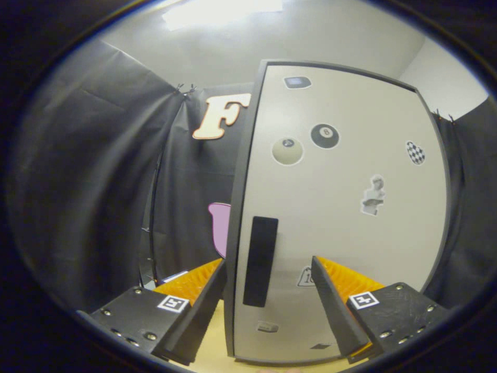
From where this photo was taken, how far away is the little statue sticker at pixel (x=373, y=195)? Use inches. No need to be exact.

8 inches

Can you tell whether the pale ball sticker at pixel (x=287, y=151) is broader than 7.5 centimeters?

no

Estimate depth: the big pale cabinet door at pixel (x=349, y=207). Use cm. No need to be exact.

20 centimeters

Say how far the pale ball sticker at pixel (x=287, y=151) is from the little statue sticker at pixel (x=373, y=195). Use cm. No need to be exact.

13 centimeters

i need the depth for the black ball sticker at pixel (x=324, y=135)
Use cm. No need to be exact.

22 centimeters

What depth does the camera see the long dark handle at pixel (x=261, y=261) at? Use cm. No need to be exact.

18 centimeters

